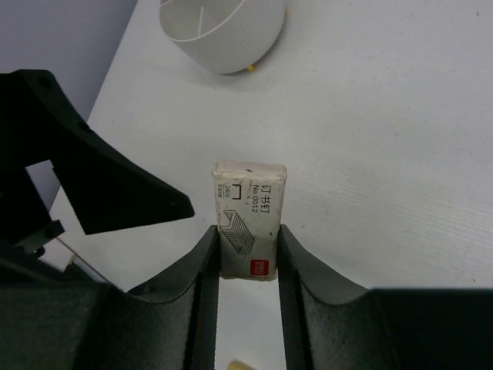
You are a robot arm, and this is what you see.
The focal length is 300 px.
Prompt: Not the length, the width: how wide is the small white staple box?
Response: Roughly 0.027 metres.

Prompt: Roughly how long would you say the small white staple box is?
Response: It measures roughly 0.054 metres.

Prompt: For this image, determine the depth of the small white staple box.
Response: Its depth is about 0.125 metres.

